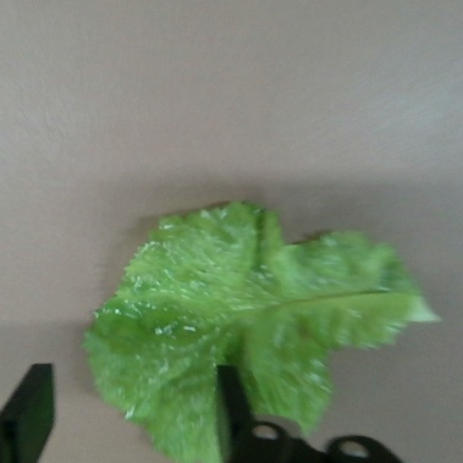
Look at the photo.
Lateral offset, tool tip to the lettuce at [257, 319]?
4.9 centimetres to the right
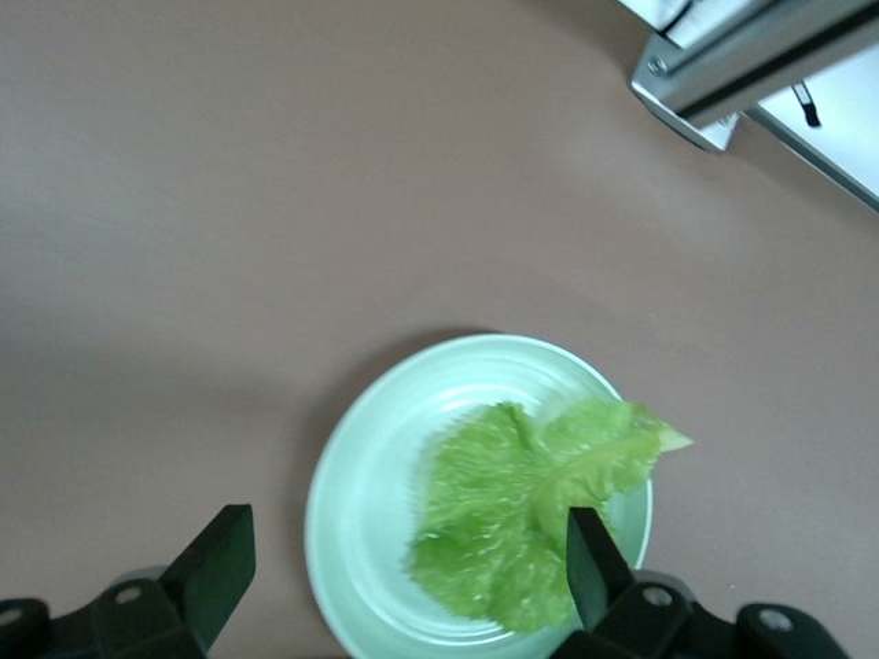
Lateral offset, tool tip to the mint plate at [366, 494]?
3.1 centimetres to the left
